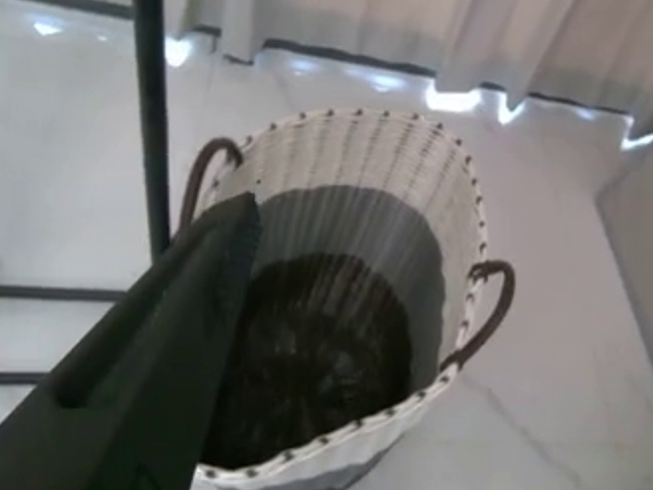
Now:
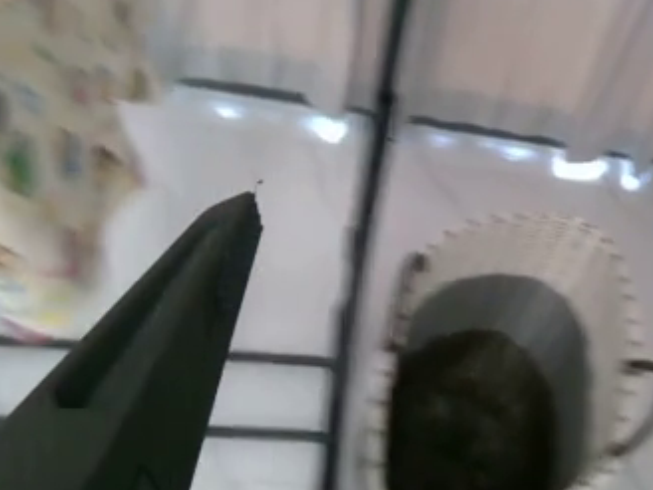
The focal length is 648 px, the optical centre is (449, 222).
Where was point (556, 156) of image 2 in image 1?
[428, 86]
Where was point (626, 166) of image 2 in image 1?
[502, 98]
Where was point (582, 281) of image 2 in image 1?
[434, 190]
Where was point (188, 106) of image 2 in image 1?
out of view
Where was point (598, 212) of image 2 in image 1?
[470, 143]
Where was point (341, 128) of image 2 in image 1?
[185, 49]
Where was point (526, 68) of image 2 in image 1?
out of view
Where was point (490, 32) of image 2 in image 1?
out of view
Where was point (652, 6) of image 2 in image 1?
out of view
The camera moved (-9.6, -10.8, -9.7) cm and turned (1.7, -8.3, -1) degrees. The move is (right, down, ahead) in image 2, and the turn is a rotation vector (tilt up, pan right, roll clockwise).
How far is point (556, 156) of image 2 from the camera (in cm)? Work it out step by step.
In image 1: (428, 86)
Lens distortion: small
Without the rotation = (428, 86) rotated by (-1.7, 8.3, 1) degrees = (524, 106)
Shift in y = 106 - 156 = -50 px
Pixels from centre = 106 - 222 = -116 px
Depth = (focal length * move down - pixels from centre * move ahead) / shift = (648 * (-10.8) - (-116) * (-9.7)) / (-50) = (-6998.4 - 1125.2) / (-50) = -8123.6 / (-50) = 162.5 cm
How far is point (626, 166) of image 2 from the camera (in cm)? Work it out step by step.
In image 1: (502, 98)
Lens distortion: small
Without the rotation = (502, 98) rotated by (-1.7, 8.3, 1) degrees = (600, 117)
Shift in y = 117 - 166 = -49 px
Pixels from centre = 117 - 222 = -105 px
Depth = (focal length * move down - pixels from centre * move ahead) / shift = (648 * (-10.8) - (-105) * (-9.7)) / (-49) = (-6998.4 - 1018.5) / (-49) = -8016.9 / (-49) = 163.6 cm
